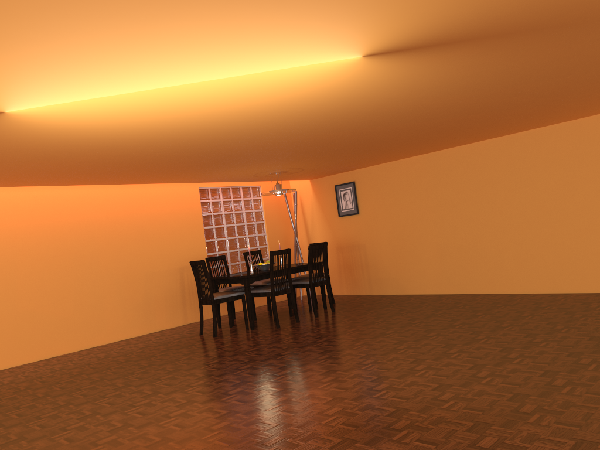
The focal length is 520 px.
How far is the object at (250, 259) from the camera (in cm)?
581.5
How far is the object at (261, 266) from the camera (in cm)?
605.5
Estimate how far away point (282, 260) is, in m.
6.24
